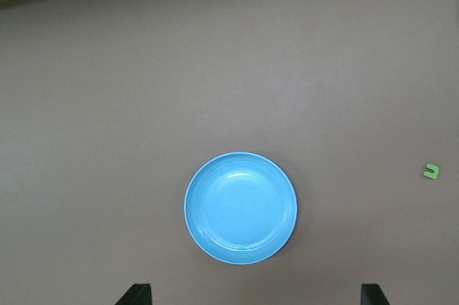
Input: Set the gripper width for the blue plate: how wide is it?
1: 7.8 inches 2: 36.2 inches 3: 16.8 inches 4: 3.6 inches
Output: 1
